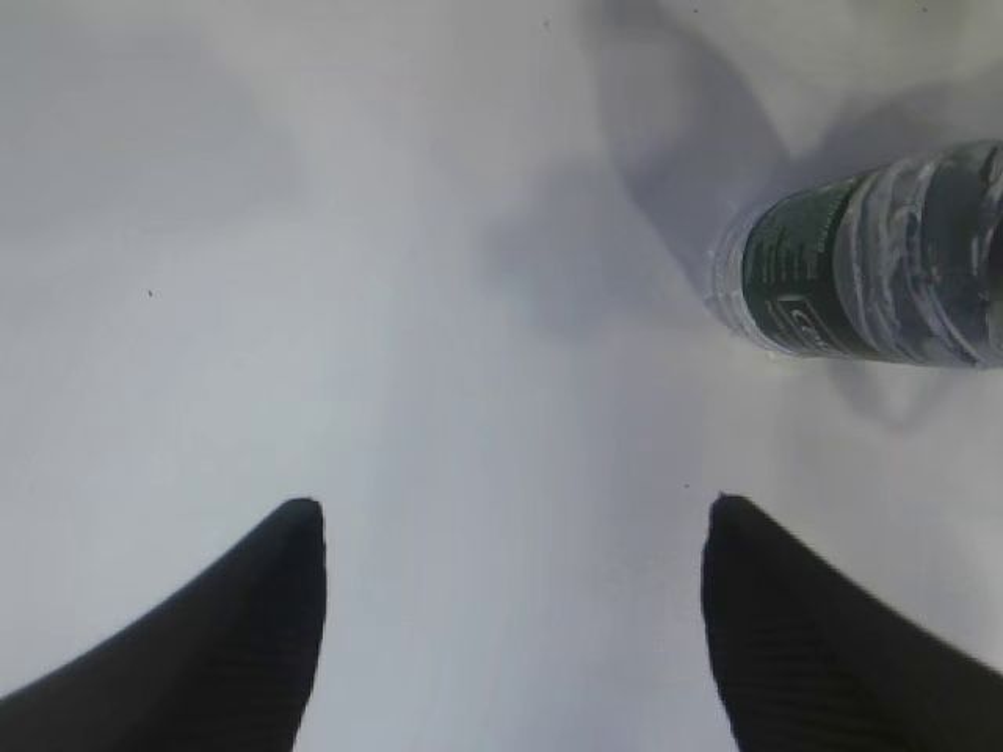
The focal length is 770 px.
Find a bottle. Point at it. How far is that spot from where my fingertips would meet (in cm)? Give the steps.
Where the fingertips would meet: pixel (516, 553), depth ≈ 12.0 cm
Bottle: pixel (875, 265), depth ≈ 19.2 cm
Forward = object depth − fingertip depth = 19.2 − 12.0 = 7.2 cm
Right of the fingertips ≈ 9.0 cm
Down from the fingertips ≈ -5.3 cm
Distance = √(forward² + right² + down²) = √(7.2² + 9.0² + (-5.3)²) = 12.7 cm
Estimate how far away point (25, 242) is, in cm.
24.8
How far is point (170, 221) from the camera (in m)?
0.255
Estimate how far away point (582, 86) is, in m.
0.274
